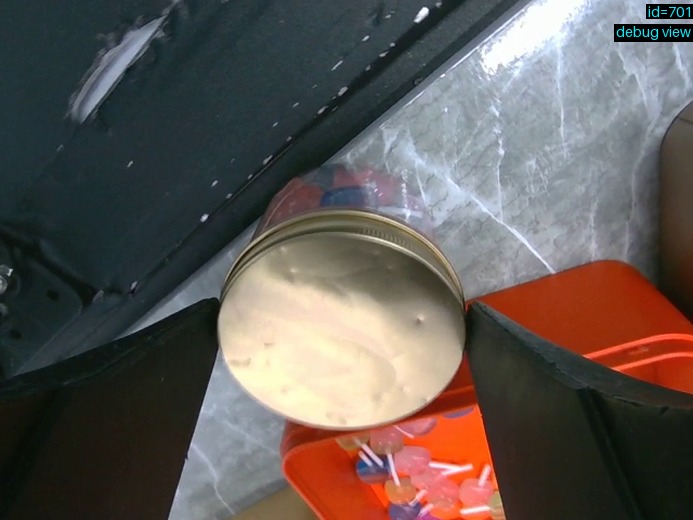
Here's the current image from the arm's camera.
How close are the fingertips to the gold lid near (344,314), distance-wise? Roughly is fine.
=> Close to 2 cm.
